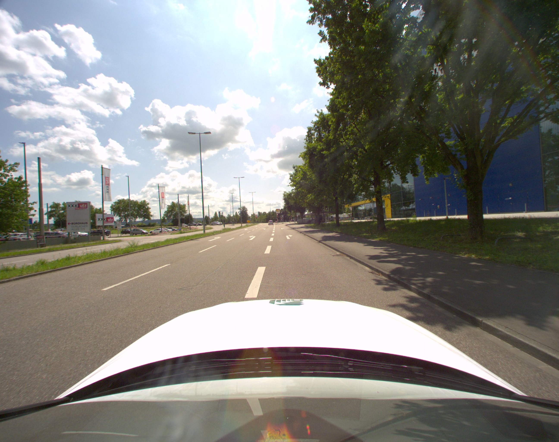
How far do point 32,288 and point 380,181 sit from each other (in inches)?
835

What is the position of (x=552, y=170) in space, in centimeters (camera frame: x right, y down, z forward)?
(3861, -696, 3005)

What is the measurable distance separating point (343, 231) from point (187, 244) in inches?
526

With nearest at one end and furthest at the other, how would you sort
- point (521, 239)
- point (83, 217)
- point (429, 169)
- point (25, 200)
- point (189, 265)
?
1. point (189, 265)
2. point (521, 239)
3. point (429, 169)
4. point (25, 200)
5. point (83, 217)

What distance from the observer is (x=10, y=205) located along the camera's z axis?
20.4 meters

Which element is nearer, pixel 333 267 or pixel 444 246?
pixel 333 267

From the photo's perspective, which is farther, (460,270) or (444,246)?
(444,246)

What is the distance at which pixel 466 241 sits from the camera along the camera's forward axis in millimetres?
9127

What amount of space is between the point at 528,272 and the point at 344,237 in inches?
430

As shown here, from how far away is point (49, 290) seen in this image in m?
5.14

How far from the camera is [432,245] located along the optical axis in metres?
9.08

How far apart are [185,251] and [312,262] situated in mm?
7416

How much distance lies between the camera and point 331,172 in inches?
642

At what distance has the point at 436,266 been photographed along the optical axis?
5.66 meters

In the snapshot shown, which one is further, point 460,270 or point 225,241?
point 225,241

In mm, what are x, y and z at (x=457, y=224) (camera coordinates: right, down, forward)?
(11242, 285, 13513)

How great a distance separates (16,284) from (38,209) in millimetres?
25832

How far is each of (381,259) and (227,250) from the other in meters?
7.76

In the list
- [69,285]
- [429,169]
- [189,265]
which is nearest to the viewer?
[69,285]

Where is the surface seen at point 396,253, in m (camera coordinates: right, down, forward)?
(4.28, 1.26, 7.95)

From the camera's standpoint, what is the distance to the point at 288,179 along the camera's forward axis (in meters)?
43.5

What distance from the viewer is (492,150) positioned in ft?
29.9

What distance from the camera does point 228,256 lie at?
9.68m
